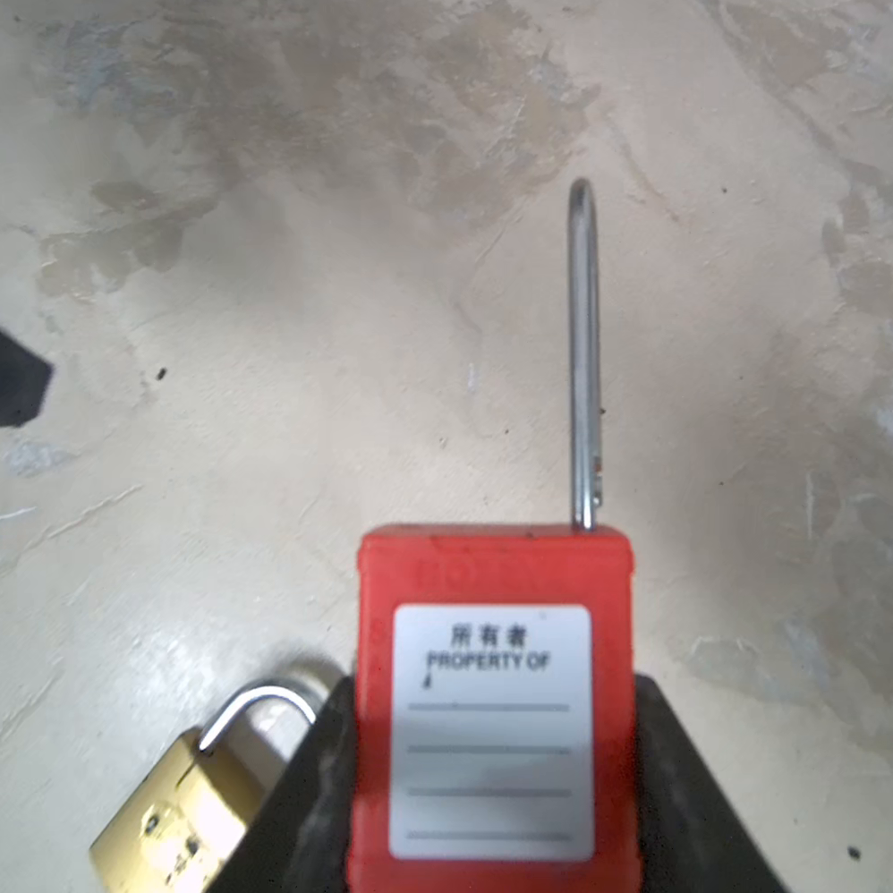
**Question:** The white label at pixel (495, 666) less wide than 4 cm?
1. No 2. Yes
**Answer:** 2. Yes

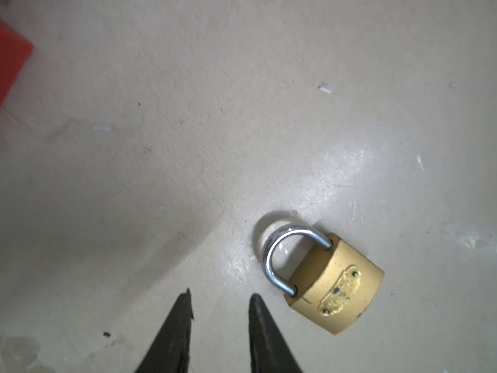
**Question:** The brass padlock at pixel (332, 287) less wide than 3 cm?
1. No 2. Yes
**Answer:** 1. No

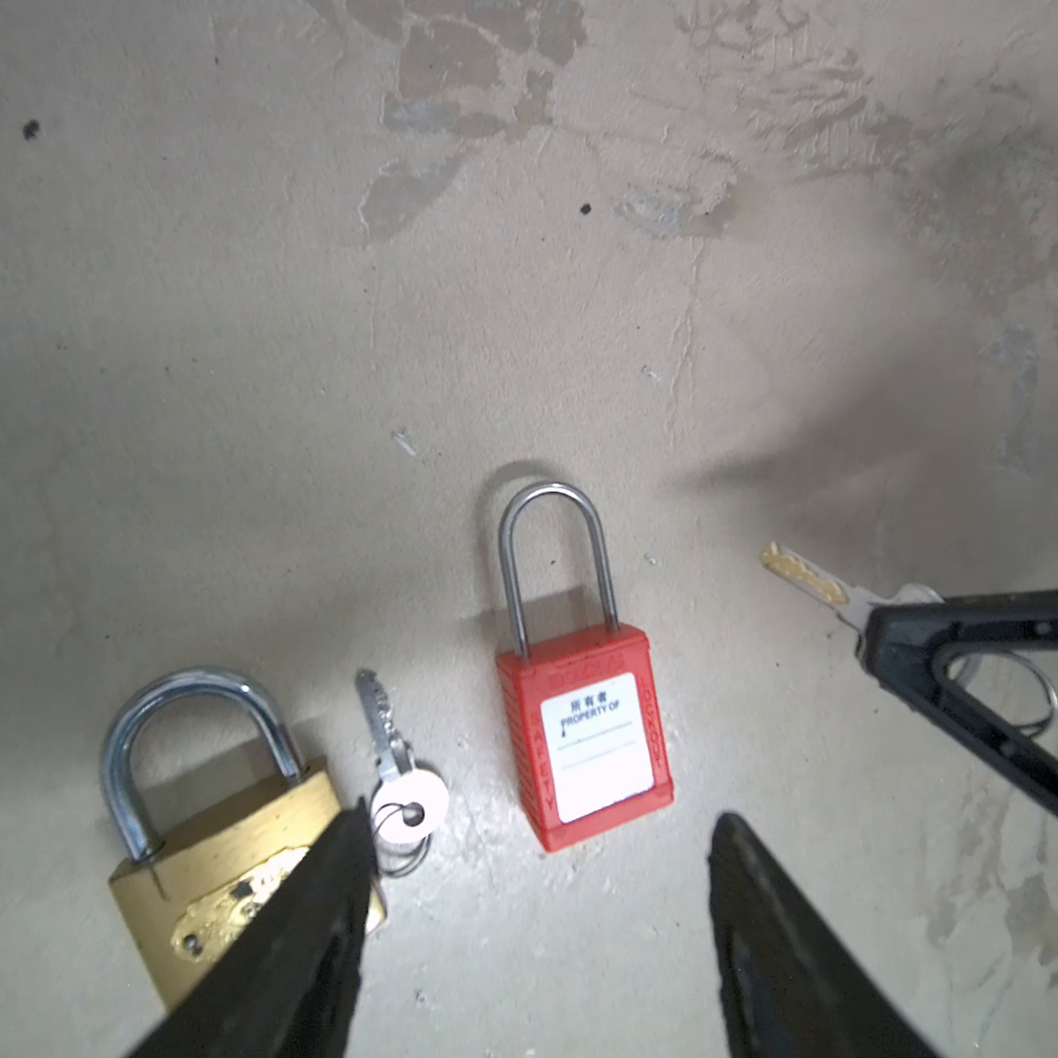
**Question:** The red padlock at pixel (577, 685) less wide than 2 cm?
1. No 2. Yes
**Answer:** 1. No

